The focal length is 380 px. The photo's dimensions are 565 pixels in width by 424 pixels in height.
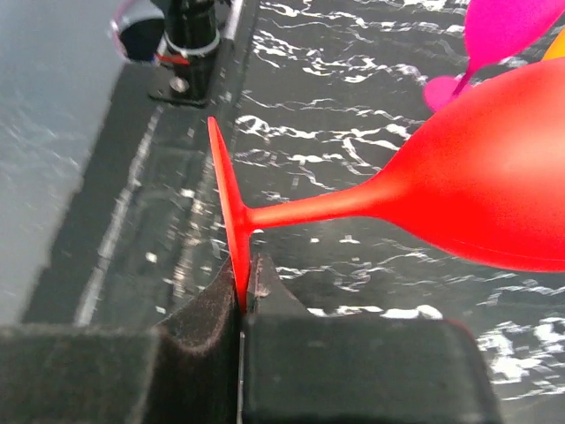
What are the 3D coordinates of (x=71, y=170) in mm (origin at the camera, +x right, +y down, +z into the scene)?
(-217, -43, 385)

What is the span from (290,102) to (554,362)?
369 millimetres

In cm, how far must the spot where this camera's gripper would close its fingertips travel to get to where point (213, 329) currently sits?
7.5

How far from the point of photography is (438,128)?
0.431 ft

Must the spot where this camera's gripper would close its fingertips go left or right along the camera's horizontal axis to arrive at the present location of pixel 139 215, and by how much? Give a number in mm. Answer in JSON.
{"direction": "left", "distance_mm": 128}

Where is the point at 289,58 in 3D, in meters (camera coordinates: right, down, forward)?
(0.008, -0.197, 0.495)

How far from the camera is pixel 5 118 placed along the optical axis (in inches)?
16.06

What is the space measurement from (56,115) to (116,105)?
0.066m

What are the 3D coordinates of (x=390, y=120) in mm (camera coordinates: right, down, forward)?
(127, -108, 459)

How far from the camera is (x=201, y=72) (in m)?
0.459

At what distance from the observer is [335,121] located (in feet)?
1.476

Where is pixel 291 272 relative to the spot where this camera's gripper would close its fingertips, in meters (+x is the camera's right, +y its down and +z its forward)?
(0.021, 0.037, 0.207)

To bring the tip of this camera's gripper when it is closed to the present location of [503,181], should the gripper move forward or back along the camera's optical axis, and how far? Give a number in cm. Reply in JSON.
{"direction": "back", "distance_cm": 3.1}

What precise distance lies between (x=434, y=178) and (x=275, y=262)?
0.808 feet

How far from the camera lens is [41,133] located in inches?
15.85

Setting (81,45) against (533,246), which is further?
(81,45)

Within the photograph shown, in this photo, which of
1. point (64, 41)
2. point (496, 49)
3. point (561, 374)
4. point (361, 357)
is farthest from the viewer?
point (64, 41)

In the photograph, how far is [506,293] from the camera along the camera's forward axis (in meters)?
0.366

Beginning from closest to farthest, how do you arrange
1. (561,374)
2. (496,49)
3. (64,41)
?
1. (561,374)
2. (496,49)
3. (64,41)

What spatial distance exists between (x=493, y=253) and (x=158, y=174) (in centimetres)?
33.6

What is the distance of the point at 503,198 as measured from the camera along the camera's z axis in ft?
0.391

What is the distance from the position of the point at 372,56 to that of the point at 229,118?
21.7 centimetres

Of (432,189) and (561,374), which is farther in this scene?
(561,374)

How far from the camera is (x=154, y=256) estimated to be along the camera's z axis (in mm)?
353

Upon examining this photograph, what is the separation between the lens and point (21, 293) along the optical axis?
0.321 meters

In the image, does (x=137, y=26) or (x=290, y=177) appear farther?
(x=137, y=26)

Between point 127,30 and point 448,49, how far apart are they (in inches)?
16.98
